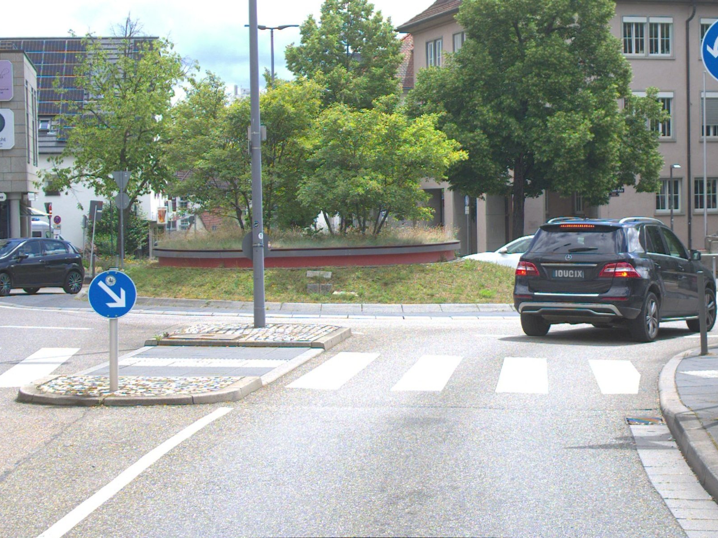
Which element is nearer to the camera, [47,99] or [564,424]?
[564,424]

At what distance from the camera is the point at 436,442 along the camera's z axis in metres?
11.2

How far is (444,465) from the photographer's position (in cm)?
1018

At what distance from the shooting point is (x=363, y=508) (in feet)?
28.6

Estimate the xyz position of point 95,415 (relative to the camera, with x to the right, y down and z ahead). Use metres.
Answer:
(-2.13, 1.17, 12.42)

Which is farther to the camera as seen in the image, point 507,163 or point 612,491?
point 507,163

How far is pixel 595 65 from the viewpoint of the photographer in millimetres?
57017

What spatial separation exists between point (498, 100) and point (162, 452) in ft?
154

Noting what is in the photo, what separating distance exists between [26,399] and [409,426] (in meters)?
3.78

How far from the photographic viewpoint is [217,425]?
39.2 ft

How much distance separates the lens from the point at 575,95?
5885 cm

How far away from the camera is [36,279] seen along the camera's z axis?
3886cm

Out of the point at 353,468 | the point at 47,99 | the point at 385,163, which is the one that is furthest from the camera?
the point at 47,99

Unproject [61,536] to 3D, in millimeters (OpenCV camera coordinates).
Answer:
(-1507, 1347, 7806)

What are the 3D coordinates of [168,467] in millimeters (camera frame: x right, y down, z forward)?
(-1231, 1279, 9968)

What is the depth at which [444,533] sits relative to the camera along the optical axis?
8001 millimetres

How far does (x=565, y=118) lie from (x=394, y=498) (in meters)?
46.0

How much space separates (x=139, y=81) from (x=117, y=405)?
166ft

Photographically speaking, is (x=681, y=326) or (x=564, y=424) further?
(x=681, y=326)

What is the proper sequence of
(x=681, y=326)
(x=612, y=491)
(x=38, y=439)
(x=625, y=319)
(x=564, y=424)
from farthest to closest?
1. (x=681, y=326)
2. (x=625, y=319)
3. (x=564, y=424)
4. (x=38, y=439)
5. (x=612, y=491)

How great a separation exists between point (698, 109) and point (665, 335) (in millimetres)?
47675

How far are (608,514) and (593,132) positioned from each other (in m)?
45.7

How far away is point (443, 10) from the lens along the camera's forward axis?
77.5m
